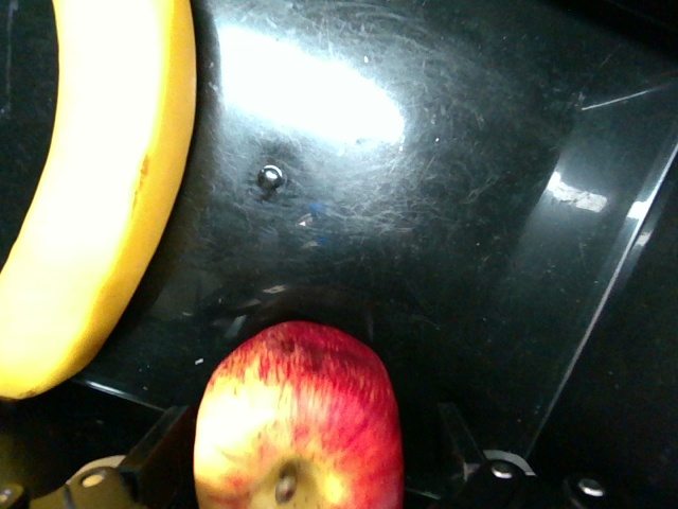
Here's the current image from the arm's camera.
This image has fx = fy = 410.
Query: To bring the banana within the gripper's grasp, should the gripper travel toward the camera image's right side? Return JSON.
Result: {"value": "no"}
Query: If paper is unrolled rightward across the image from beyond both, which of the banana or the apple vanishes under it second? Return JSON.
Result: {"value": "the apple"}
